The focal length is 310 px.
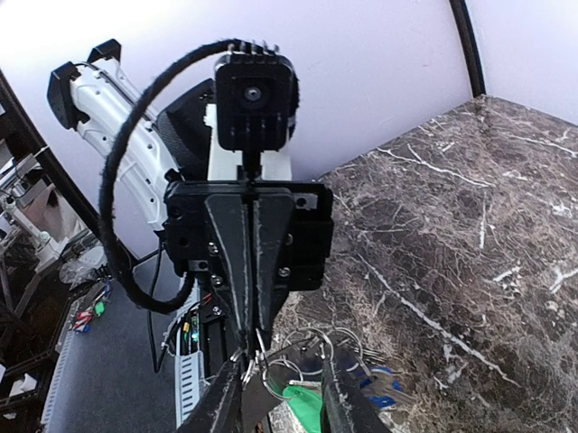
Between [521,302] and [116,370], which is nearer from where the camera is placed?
[521,302]

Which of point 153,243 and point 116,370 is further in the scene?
point 153,243

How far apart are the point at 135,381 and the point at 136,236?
1.226 ft

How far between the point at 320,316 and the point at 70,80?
422 millimetres

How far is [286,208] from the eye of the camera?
0.158 metres

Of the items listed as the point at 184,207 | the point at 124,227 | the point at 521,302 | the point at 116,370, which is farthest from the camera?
the point at 124,227

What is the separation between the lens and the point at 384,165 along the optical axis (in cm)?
58.0

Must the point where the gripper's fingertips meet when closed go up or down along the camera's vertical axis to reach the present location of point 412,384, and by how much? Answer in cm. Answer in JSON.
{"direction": "down", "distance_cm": 11.4}

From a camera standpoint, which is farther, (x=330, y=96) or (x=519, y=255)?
(x=330, y=96)

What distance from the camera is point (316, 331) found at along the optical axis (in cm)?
36.1

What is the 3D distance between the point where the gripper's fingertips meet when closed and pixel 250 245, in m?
0.065

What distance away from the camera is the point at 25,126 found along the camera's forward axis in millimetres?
492

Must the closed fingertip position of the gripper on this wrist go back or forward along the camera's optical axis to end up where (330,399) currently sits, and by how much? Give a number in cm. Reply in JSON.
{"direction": "back", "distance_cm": 1.7}

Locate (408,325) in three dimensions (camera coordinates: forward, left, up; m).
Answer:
(0.312, -0.143, -0.121)

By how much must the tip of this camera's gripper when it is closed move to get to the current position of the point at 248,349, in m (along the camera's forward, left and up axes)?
(0.017, 0.012, 0.001)

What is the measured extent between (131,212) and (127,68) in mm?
323

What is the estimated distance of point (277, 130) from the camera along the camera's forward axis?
0.479ft

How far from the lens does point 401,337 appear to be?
30.4cm

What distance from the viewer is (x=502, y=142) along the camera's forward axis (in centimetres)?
46.5

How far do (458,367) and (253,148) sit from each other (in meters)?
0.280

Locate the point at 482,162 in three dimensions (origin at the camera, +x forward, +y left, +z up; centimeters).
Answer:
(45.3, -35.1, 9.5)

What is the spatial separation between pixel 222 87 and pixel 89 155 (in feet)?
1.959

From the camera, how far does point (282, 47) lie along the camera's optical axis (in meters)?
0.560

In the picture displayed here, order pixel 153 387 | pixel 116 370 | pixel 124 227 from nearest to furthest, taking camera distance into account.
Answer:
pixel 153 387, pixel 116 370, pixel 124 227

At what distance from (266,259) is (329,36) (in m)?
0.597

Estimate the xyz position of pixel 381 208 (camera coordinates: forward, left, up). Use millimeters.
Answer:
(485, -164, 14)

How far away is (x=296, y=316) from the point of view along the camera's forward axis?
1.295 feet
